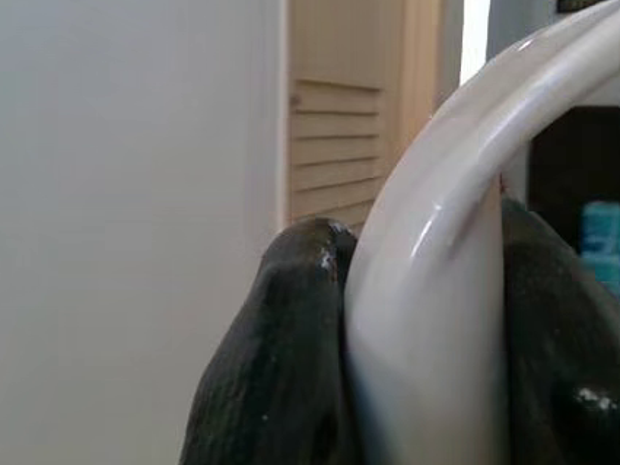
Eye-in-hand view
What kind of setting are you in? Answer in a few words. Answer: indoors, in a room
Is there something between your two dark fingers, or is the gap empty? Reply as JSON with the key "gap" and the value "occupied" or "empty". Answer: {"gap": "occupied"}
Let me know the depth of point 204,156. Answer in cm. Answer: 81 cm
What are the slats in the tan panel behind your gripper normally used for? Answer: letting air through
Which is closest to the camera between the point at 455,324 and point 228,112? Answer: The point at 455,324
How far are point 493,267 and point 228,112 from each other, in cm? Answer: 81 cm
